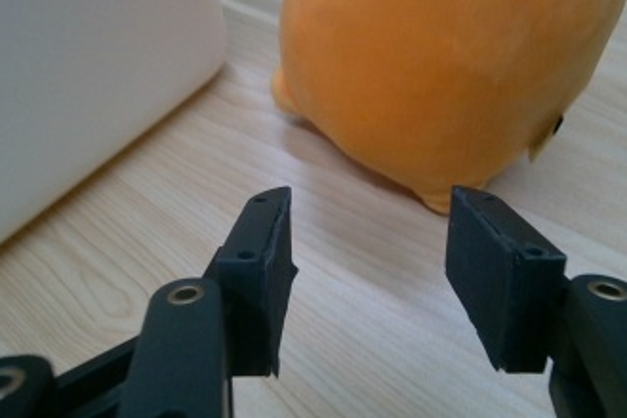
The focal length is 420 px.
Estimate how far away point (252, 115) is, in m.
0.225
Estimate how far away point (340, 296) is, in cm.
16.5
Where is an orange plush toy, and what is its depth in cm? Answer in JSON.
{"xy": [443, 50], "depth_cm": 12.3}
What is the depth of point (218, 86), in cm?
23.9
